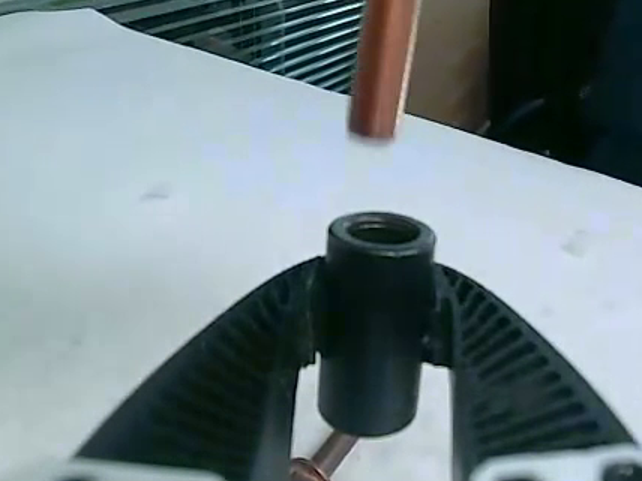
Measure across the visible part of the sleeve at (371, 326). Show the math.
True span: about 4.1 cm
Opposite edges: (362, 437), (381, 211)
Span in pixels = sqrt((381 - 362)^2 + (437 - 211)^2) = 227 px
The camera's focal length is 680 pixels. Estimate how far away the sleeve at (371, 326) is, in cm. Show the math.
Depth = focal length * true span / span in pixels = 680 * 4.1 / 227 = 12.3 cm
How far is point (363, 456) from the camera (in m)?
0.269
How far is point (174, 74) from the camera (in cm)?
62.5
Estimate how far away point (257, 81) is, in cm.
62.2
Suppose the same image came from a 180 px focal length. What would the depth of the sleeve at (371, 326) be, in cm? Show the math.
Depth = focal length * true span / span in pixels = 180 * 4.1 / 227 = 3.3 cm
